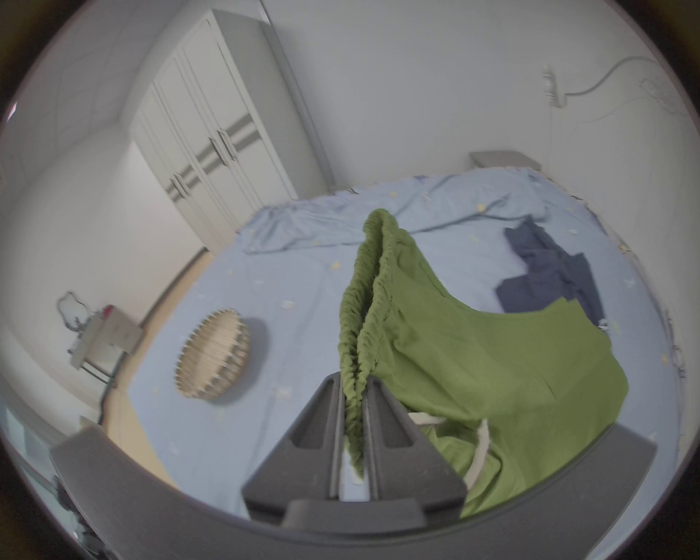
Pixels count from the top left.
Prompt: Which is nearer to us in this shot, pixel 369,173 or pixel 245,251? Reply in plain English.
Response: pixel 245,251

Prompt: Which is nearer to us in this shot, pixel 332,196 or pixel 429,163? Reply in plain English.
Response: pixel 332,196

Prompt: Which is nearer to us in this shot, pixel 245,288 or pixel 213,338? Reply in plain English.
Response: pixel 213,338

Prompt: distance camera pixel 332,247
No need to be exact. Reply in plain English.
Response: It's roughly 69 centimeters from the lens.

